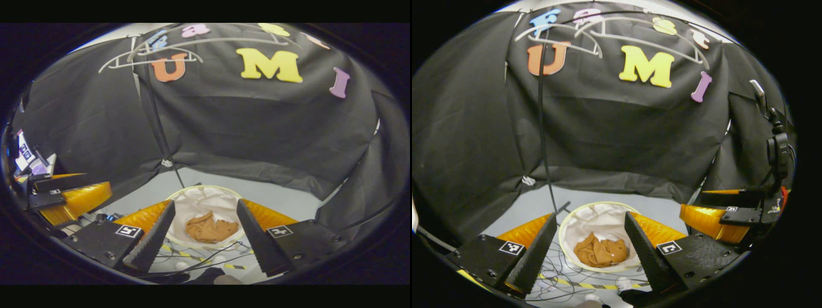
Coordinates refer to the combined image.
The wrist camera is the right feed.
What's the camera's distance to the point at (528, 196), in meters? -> 0.924 meters
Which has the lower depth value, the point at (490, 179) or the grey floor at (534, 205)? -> The point at (490, 179)
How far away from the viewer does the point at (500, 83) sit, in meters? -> 0.510 meters
